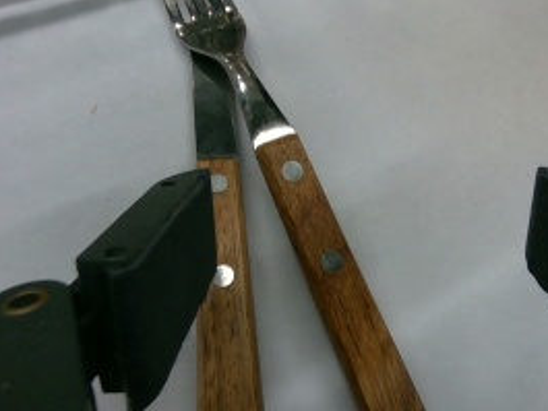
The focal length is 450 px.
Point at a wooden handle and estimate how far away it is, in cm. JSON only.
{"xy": [362, 343], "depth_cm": 11.6}
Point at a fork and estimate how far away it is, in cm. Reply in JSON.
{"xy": [207, 21], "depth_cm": 16.3}
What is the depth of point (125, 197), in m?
0.136
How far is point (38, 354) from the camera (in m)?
0.052
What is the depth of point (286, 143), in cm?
12.8
